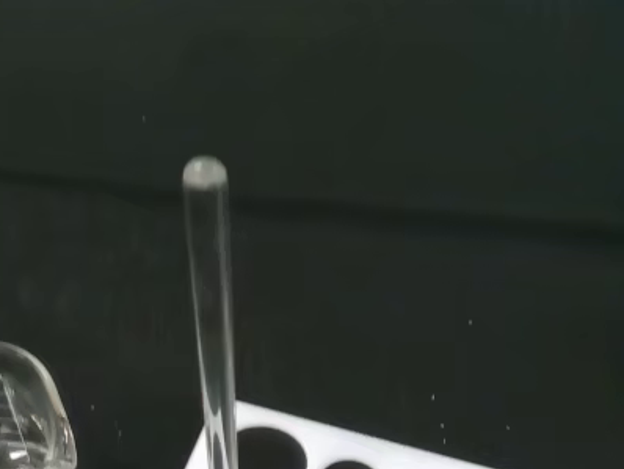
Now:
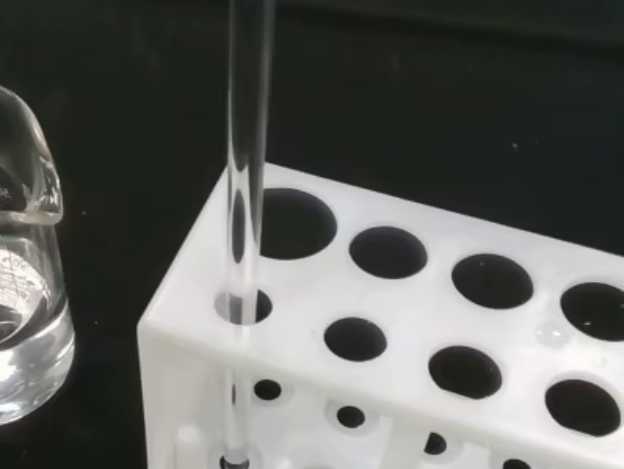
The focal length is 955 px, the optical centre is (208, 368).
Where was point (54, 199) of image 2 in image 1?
[68, 451]
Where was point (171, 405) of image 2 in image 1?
out of view
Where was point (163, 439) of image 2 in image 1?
out of view
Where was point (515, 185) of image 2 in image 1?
[471, 363]
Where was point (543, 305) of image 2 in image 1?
out of view
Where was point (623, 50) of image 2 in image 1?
[565, 224]
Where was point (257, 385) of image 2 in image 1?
out of view
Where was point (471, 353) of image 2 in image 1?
out of view
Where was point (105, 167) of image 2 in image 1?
[110, 360]
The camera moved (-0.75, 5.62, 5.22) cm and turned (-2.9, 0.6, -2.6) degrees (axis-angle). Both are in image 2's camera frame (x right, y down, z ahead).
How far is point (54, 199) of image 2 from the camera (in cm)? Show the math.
In image 1: (68, 451)
Lens distortion: small
Corrected for the turn = (68, 451) rotated by (2.9, -0.6, 2.6) degrees = (56, 396)
Shift in y = 396 − 199 = 197 px
Pixels from centre = 396 − 368 = 28 px
Depth = (focal length × move down − pixels from centre × move ahead) ÷ shift = (955 × 5.62 − 28 × 5.22) ÷ 197 = (5367.1 − 146.16) ÷ 197 = 5220.94 ÷ 197 = 26.5 cm
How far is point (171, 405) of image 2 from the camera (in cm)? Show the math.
In image 1: out of view, so can't triangulate
Depth by eye ≈ 27.0 cm
